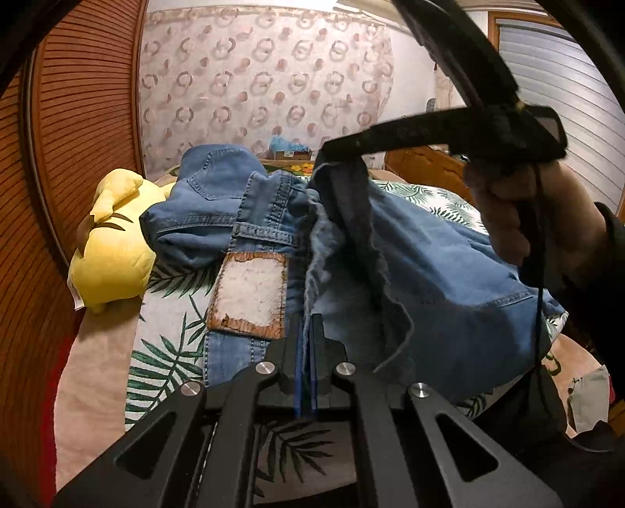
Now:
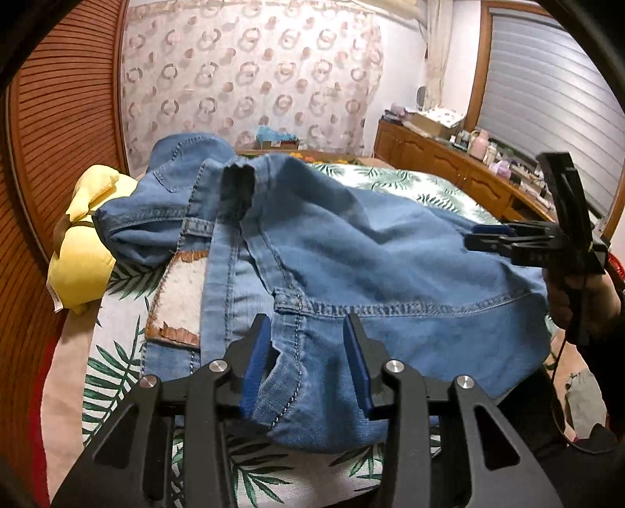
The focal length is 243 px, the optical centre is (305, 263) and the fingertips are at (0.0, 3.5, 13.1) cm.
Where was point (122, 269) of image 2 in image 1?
[162, 270]
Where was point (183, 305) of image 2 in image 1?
[241, 300]
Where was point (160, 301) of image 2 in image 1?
[219, 295]
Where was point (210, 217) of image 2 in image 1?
[258, 222]
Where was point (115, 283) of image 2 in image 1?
[156, 282]
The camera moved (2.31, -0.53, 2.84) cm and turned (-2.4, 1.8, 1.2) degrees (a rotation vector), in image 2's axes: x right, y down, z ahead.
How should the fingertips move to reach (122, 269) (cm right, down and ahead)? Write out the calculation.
Match in image 1: (162, 270)
Lens distortion: too large to triangulate
Depth ≈ 18.2 cm
Right of the camera ≈ -17.5 cm
Down from the camera ≈ 0.6 cm
From the fingertips = (right, down, depth) - fingertips = (-17.5, 0.6, 18.2) - (0.0, 3.5, 13.1) = (-17.5, -2.9, 5.1) cm
Between the fingers? no
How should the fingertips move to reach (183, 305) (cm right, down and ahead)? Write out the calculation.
Match in image 1: (241, 300)
Lens distortion: too large to triangulate
Depth ≈ 12.5 cm
Right of the camera ≈ -7.0 cm
Down from the camera ≈ 2.4 cm
From the fingertips = (right, down, depth) - fingertips = (-7.0, 2.4, 12.5) - (0.0, 3.5, 13.1) = (-7.0, -1.1, -0.6) cm
Between the fingers? no
